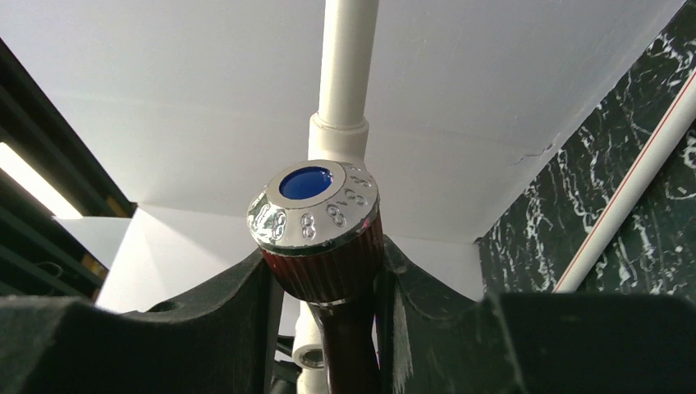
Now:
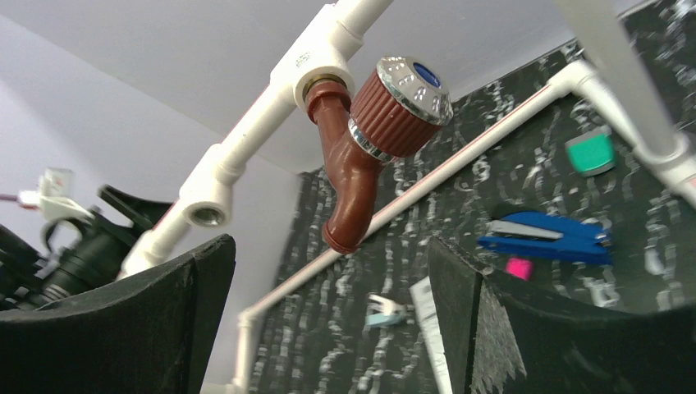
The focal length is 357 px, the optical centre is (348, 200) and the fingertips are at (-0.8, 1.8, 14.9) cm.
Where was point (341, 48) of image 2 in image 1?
[340, 149]
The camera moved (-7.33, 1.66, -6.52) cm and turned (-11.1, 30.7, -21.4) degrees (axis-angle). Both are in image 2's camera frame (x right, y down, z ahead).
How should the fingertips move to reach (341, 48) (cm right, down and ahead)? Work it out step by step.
In image 1: (340, 149)
Lens distortion: small
With the camera's turn undone = (340, 149) rotated by (11.1, -30.7, 21.4) degrees = (164, 20)
Shift in x = 164 - 341 = -177 px
Pixels from centre = 164 - 348 = -184 px
Depth = (focal length * move right - pixels from centre * move ahead) / shift = (357 * (-7.33) - (-184) * (-6.52)) / (-177) = (-2616.81 - 1199.68) / (-177) = -3816.49 / (-177) = 21.6 cm
Right of the camera = (x - centre x) * depth / focal length = (341 - 348) * 21.6 / 357 = -0.4 cm
Down from the camera = (y - centre y) * depth / focal length = (48 - 200) * 21.6 / 357 = -9.2 cm
From the fingertips = (right, down, depth) - fingertips = (-0.4, -9.2, 21.6) - (-0.8, 1.8, 14.9) = (0.4, -11.0, 6.7) cm
Would the fingertips close on that exact spot? no
